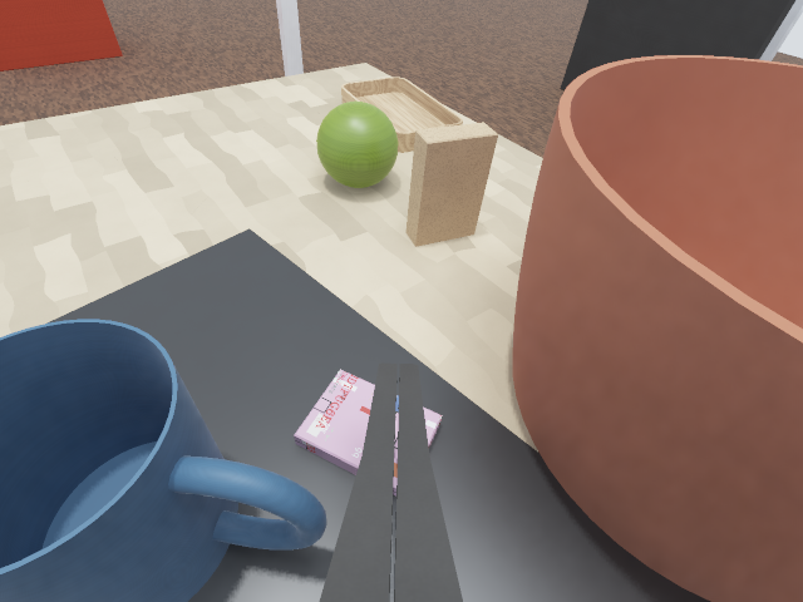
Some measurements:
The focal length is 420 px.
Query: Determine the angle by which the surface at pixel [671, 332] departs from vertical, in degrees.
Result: ~2°
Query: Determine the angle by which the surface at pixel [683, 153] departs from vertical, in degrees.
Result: ~6°
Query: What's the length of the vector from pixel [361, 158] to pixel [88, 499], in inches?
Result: ~10.2 in
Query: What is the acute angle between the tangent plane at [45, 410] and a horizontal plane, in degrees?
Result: ~89°
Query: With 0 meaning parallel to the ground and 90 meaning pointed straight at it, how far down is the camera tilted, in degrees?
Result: ~46°
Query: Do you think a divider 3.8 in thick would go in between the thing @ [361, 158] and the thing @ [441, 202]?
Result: nope
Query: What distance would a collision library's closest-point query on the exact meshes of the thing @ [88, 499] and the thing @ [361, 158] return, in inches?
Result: ~8.5 in
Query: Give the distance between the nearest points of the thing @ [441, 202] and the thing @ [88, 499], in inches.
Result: ~7.4 in
